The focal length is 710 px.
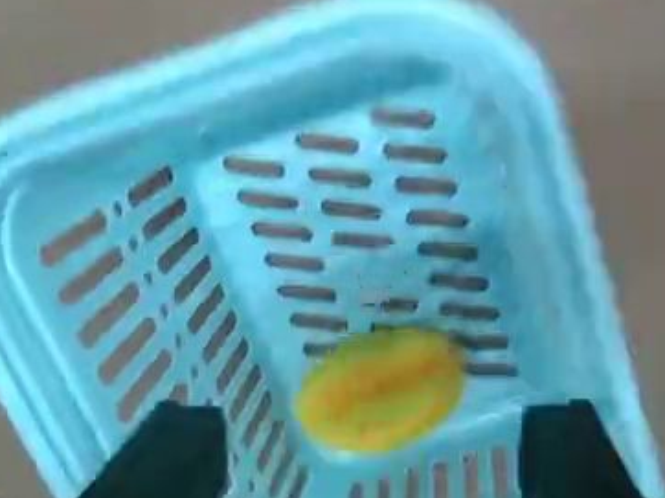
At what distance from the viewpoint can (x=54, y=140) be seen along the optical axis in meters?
0.26

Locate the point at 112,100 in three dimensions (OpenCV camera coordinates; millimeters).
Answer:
(-73, -50, 244)

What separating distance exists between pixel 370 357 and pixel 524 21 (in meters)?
0.21

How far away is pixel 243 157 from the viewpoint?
43.1cm

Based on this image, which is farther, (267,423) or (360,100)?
(267,423)

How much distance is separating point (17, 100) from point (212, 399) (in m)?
0.21

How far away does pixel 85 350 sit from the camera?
319 mm

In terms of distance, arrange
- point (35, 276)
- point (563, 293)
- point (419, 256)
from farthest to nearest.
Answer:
point (419, 256)
point (35, 276)
point (563, 293)

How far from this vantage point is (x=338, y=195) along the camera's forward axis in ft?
1.42

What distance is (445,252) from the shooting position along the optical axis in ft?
1.43

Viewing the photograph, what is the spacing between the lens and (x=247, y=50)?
232mm

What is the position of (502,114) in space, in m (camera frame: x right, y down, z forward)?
(0.058, -0.046, 0.236)

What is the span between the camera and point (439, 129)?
16.00 inches

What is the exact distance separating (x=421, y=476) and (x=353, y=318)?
0.11 meters

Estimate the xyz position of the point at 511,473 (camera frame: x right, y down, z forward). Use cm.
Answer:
(10.9, 13.6, 43.2)

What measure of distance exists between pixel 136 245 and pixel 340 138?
0.13 m

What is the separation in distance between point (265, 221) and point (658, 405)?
0.29m

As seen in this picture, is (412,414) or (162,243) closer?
(162,243)

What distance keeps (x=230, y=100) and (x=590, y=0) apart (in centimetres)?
23.1

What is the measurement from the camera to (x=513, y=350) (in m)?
0.45

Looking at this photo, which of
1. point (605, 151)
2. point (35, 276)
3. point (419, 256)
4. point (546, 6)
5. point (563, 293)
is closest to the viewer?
point (563, 293)

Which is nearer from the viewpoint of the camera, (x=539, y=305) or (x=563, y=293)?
(x=563, y=293)

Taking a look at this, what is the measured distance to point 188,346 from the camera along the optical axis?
39.2 cm
